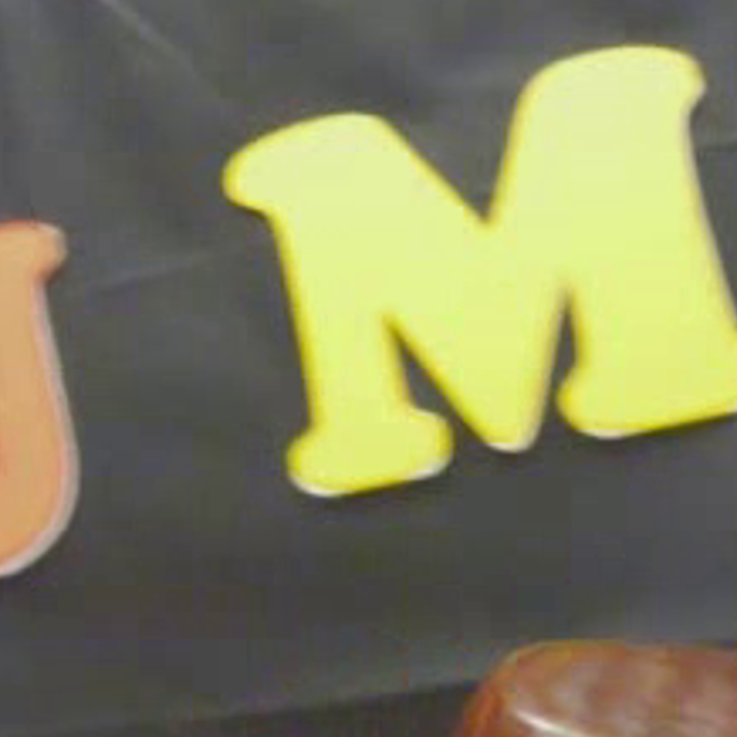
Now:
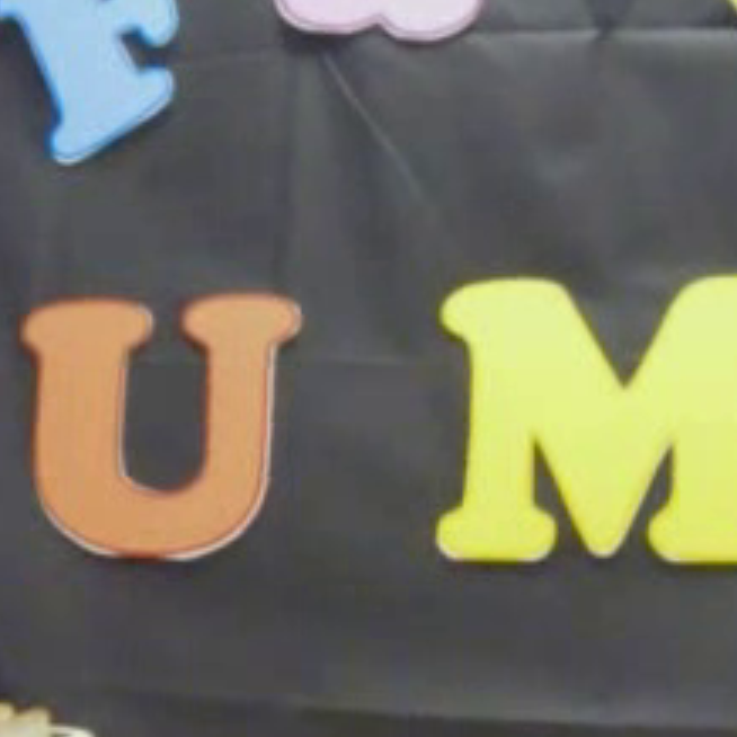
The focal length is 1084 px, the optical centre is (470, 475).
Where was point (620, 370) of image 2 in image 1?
[475, 203]
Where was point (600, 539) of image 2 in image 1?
[505, 428]
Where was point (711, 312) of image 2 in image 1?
[577, 103]
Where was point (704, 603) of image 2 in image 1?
[666, 481]
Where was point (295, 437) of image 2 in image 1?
[93, 389]
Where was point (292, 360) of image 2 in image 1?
[63, 294]
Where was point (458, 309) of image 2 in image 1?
[246, 175]
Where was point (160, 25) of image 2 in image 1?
out of view
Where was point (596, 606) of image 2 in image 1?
[527, 516]
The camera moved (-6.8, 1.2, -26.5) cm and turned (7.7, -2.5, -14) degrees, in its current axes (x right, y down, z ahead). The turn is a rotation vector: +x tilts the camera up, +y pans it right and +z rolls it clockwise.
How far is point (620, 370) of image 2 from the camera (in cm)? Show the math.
Match in image 1: (475, 203)
Lens distortion: too large to triangulate
Estimated depth ≈ 104.8 cm
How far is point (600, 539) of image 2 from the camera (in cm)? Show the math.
Match in image 1: (505, 428)
Lens distortion: too large to triangulate
Estimated depth ≈ 103.2 cm
